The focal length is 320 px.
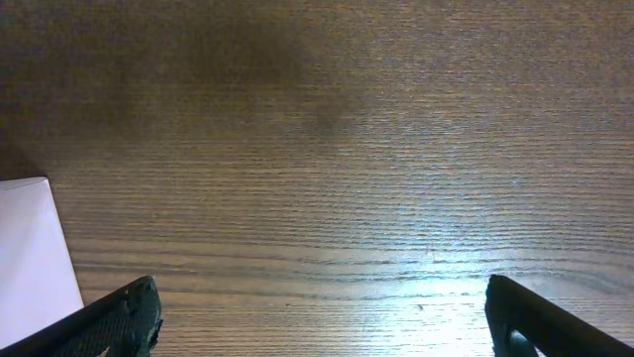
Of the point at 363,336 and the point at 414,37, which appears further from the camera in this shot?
the point at 363,336

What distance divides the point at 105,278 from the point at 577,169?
0.806ft

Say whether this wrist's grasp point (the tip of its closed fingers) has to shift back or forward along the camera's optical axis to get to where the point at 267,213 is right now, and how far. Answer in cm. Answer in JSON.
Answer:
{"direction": "forward", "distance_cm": 6.5}

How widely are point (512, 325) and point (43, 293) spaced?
0.184m

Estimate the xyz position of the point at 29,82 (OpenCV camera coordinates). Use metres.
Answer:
(-0.130, -0.043, 0.146)

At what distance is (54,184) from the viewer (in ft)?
0.507

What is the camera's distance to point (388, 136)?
0.154 meters

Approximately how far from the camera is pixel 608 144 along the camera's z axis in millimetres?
157

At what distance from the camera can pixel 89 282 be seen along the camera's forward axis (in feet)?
0.539

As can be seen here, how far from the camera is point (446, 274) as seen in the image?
0.168 meters

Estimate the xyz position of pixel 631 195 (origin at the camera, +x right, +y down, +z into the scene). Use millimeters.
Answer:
(162, 9, 163)

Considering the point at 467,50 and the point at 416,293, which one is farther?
the point at 416,293

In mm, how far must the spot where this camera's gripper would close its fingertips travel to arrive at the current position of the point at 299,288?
77

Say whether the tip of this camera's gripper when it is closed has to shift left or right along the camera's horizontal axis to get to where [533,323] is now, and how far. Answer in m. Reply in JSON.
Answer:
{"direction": "right", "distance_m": 0.051}

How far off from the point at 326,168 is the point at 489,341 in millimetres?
134

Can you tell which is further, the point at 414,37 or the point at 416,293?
the point at 416,293

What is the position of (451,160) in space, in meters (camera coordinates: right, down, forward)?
(0.067, -0.008, 0.157)

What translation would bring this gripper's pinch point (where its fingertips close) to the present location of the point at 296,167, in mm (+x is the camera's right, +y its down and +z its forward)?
(-8, -40, 61)

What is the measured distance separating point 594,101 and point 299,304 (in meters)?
0.177

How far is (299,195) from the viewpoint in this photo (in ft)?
0.520

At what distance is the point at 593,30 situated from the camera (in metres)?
0.147

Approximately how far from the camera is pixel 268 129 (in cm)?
15.2

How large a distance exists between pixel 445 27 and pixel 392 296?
135 mm

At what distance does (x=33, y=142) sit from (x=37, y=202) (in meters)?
0.029

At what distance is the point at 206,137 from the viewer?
0.500ft
